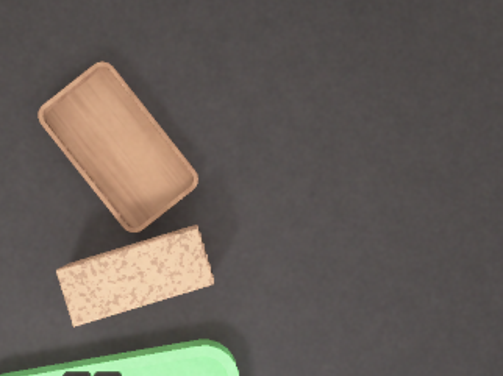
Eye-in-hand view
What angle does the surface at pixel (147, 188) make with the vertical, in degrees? 90
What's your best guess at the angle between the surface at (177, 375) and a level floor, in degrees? 0
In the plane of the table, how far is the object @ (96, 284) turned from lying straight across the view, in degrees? 17
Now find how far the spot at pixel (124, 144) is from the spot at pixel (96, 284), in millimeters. 83
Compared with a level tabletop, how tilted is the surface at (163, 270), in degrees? 0
